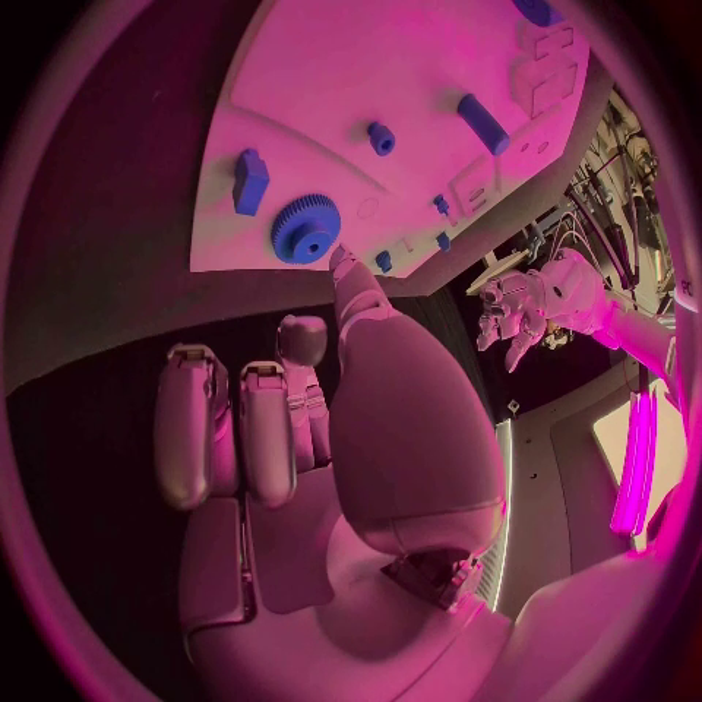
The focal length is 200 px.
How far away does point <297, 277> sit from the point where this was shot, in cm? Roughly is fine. The depth is 23 cm.
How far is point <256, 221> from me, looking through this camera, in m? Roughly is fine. 0.13 m, roughly.
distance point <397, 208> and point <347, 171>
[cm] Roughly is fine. It comes to 8 cm.
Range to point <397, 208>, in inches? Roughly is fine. Point <397, 208> sits about 7 in away.
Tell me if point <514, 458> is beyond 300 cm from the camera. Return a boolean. False
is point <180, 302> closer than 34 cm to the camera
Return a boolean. True
